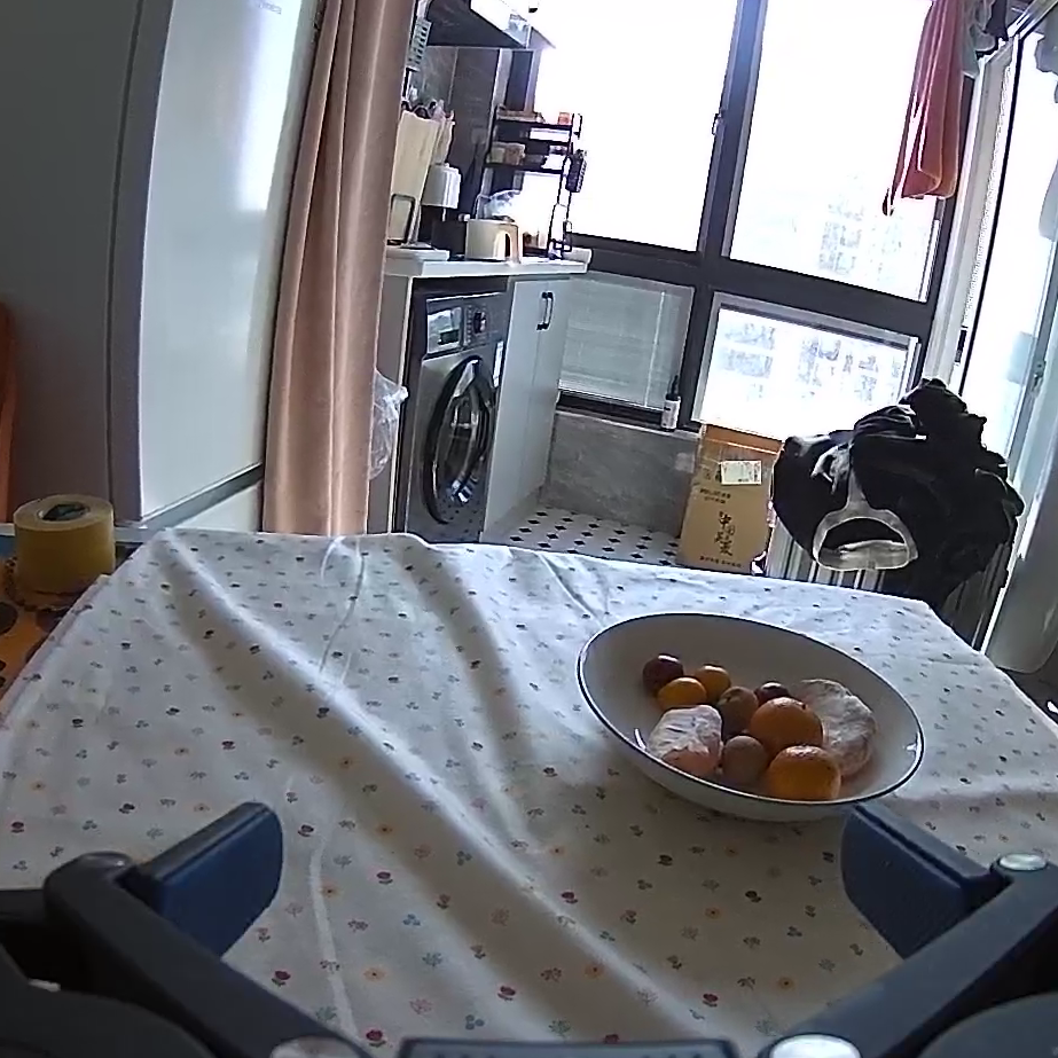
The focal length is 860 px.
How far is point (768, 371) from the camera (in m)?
2.979
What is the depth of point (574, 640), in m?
0.599
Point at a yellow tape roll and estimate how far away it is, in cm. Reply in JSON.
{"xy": [61, 533], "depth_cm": 53.9}
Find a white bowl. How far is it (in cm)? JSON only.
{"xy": [755, 652], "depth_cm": 56.7}
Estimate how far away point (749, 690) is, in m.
0.505
